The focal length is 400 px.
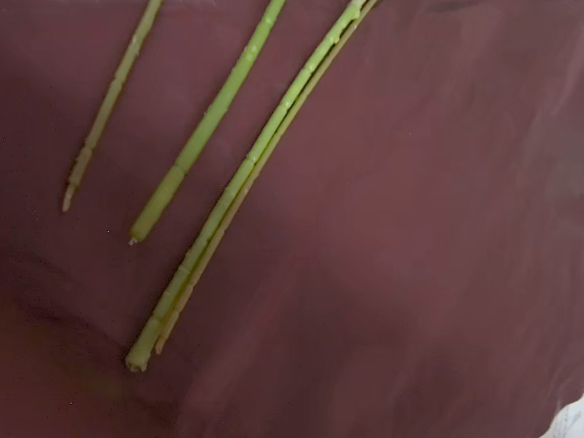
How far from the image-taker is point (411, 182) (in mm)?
231

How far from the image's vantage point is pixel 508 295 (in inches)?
10.68

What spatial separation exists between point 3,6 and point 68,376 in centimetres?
11.7

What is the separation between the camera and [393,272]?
0.215 meters

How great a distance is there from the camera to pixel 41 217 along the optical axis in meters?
0.120

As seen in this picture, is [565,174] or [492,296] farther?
[565,174]

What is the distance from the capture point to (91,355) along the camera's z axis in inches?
4.85

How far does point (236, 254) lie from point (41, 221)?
74 millimetres

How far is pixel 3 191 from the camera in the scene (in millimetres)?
114

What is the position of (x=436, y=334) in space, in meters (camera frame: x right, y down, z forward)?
(0.073, 0.058, 0.228)

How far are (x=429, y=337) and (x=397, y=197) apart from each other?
71 mm

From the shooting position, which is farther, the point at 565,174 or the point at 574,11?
the point at 574,11

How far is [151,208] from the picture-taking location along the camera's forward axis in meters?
0.142

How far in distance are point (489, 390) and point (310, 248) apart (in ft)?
0.473

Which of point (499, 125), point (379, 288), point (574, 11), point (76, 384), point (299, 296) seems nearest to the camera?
point (76, 384)

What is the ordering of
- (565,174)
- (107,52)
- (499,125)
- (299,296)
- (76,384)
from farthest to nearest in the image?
(565,174) → (499,125) → (299,296) → (107,52) → (76,384)

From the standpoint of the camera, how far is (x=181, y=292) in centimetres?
14.3

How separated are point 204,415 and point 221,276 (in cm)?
5.0

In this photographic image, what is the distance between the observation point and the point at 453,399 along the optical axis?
23.0 cm

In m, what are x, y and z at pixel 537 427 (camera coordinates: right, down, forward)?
(0.146, 0.121, 0.273)

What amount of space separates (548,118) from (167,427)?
1.030ft

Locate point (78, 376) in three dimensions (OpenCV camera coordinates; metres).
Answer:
(-0.072, 0.050, 0.120)

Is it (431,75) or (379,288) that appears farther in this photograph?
(431,75)
